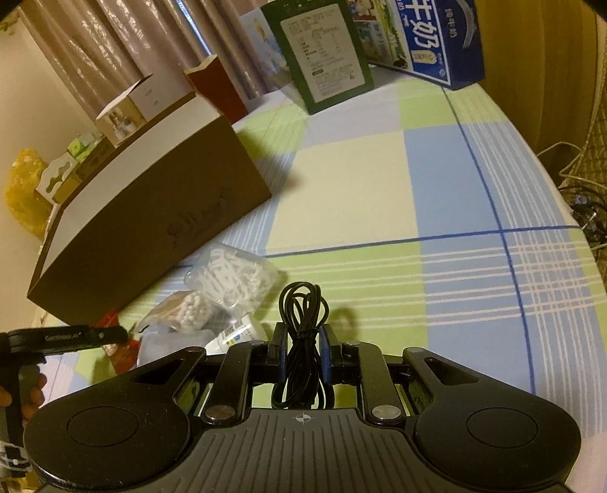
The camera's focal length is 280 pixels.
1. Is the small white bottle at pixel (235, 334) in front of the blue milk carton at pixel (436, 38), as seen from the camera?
Yes
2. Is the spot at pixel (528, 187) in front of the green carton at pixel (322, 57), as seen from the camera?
Yes
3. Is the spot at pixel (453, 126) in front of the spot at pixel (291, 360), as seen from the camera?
No
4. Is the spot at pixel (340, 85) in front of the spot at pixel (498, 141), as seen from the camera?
No
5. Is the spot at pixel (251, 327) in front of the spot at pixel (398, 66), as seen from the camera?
Yes
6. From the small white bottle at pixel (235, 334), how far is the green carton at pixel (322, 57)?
0.401 metres
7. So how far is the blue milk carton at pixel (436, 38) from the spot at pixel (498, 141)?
0.190 metres
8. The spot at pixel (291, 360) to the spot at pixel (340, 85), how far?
0.432 metres
